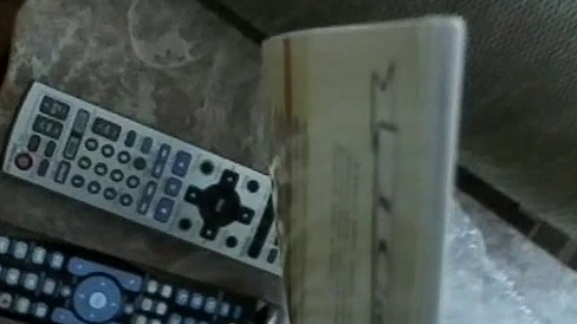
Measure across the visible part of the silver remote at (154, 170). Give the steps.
True size ≈ 5.0 cm
Opposite edges: (135, 223), (168, 135)
Size in the image = √((168 - 135)² + (223 - 135)²) = 94 px
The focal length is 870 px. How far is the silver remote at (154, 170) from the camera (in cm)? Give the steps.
Depth = focal length · true size / size in the image = 870 · 5.0 / 94 = 46.3 cm
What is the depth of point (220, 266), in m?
0.48
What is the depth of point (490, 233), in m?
0.54
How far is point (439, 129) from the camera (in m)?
0.12
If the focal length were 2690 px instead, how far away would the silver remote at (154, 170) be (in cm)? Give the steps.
Depth = focal length · true size / size in the image = 2690 · 5.0 / 94 = 143.1 cm
